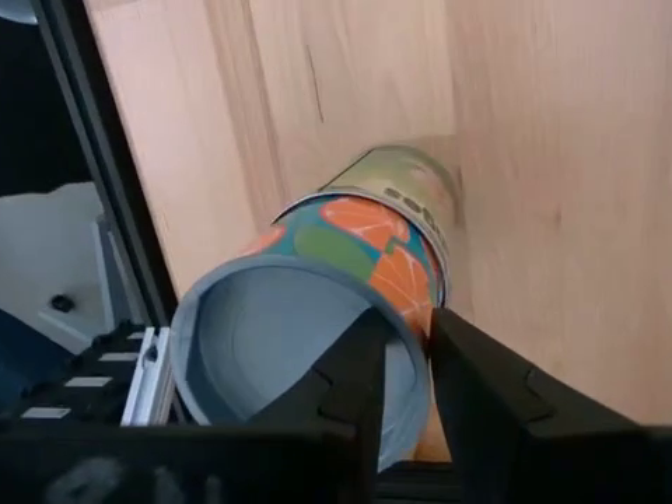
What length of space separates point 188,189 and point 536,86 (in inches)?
7.68

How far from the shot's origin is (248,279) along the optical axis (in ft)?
0.35

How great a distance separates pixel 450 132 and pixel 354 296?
0.15 metres

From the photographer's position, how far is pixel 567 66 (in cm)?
19.3

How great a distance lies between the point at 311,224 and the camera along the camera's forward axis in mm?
105

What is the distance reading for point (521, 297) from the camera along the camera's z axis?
0.24 m

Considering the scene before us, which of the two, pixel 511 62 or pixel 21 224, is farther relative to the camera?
pixel 21 224

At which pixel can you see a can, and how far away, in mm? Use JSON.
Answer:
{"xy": [328, 301], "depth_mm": 104}

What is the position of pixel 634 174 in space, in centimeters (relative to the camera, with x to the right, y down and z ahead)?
(14.0, -3.6, 20.0)

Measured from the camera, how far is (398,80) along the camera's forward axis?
0.22 meters

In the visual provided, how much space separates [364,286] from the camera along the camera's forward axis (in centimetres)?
8.9

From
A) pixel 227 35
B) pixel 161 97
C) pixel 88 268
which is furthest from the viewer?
pixel 88 268

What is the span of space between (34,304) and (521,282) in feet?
5.91

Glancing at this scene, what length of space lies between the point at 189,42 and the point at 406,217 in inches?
7.05

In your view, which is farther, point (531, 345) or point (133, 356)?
point (133, 356)

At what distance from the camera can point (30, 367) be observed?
0.87 m

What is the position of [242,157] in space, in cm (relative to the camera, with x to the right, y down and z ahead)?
(-5.0, -5.2, 25.4)

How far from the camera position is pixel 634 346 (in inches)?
8.99
